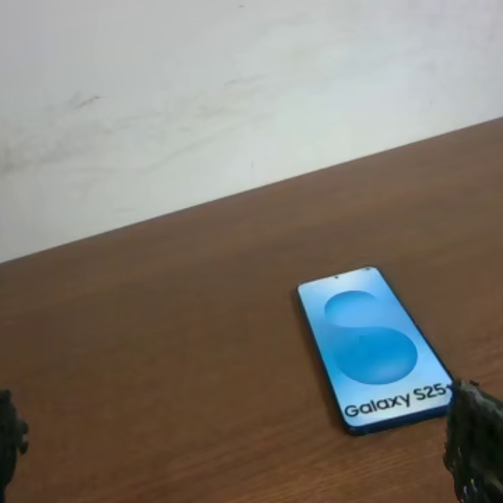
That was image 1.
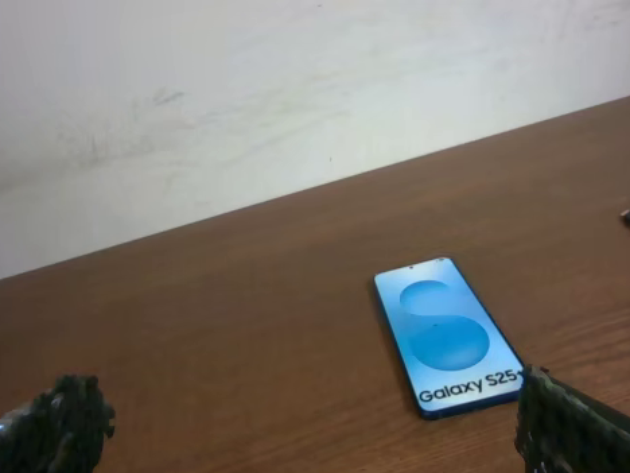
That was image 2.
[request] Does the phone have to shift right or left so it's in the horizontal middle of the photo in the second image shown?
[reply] Left.
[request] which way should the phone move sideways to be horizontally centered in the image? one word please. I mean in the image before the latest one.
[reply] Left.
